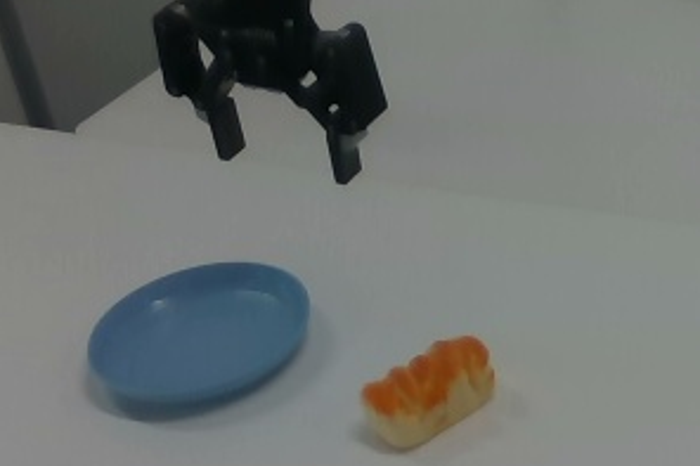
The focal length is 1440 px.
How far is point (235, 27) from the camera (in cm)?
82.7
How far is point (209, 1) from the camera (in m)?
0.821
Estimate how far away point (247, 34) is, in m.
0.859
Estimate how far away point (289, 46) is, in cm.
84.8
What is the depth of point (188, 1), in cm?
83.5
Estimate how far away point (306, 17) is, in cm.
84.7
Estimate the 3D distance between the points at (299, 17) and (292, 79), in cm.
3.8
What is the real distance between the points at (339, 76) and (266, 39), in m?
0.053
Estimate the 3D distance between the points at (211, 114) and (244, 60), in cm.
6.0
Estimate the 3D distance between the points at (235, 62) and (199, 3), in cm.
5.7
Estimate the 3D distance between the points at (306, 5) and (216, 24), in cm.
5.4
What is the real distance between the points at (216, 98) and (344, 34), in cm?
11.6
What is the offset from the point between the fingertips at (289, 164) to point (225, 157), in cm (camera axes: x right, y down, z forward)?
-4.3, -0.5, 1.0
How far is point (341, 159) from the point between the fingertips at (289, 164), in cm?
5.4
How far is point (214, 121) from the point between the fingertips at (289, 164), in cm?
5.5
